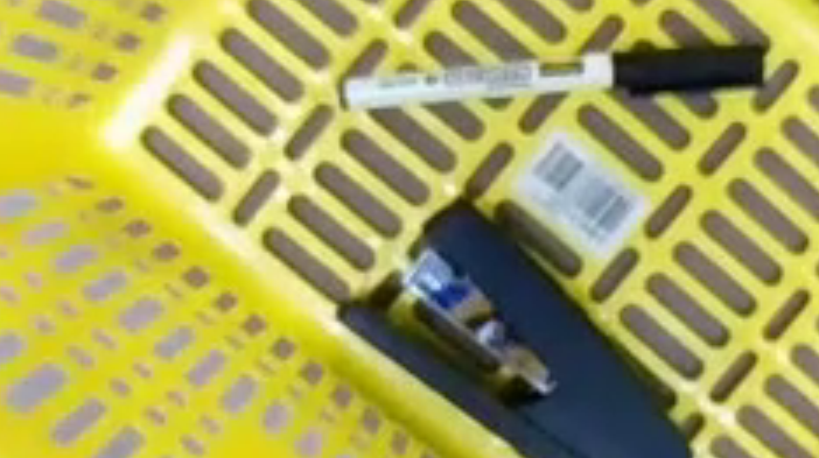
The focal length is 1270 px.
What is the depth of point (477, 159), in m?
0.407
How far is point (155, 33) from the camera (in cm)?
38.0
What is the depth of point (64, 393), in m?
0.271
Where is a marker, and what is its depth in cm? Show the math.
Position in the image: (698, 64)
Edge pixels: (343, 89), (763, 64)
Size in the image = √((763 − 343)² + (89 − 64)²) = 421 px
Real size ≈ 13.4 cm
Distance = focal length × real size / size in the image = 1270 × 13.4 / 421 = 40.4 cm
